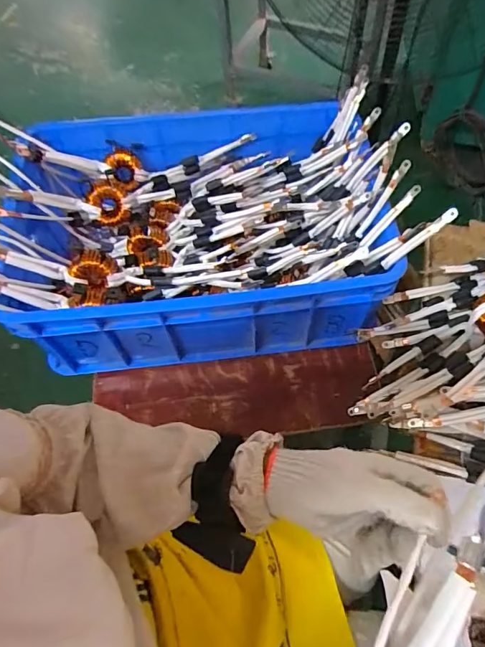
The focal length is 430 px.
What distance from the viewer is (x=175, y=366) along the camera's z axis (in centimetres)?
78.6

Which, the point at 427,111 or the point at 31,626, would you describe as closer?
the point at 31,626

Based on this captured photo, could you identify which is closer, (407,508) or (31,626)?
(31,626)

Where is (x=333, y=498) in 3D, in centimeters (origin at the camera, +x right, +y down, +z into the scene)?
(6.8, 13.2, 30.7)

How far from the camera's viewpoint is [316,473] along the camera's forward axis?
12.51 inches

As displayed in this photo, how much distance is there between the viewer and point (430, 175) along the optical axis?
2039 millimetres

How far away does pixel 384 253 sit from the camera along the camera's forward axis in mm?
652

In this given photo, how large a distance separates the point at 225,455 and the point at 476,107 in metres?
1.892

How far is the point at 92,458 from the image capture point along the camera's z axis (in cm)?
37.6

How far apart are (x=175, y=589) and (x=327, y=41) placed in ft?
7.931

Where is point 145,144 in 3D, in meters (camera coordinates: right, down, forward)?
(-0.187, -0.344, 0.878)

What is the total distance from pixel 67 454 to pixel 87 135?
698 millimetres

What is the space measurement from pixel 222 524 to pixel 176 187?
66.2cm

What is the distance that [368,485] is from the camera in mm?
300

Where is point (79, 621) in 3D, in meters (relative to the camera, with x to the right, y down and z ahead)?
(-0.089, 0.164, 0.229)

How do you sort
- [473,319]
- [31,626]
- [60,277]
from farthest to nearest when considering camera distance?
1. [60,277]
2. [473,319]
3. [31,626]

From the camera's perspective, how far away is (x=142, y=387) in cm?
77.5

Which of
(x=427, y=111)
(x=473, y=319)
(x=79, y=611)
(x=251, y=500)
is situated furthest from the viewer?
(x=427, y=111)

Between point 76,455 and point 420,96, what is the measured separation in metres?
2.190

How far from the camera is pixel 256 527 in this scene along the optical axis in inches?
13.63

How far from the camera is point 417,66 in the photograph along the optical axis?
1.924 metres

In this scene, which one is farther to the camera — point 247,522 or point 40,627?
point 247,522

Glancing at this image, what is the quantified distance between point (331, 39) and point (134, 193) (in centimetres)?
179.8
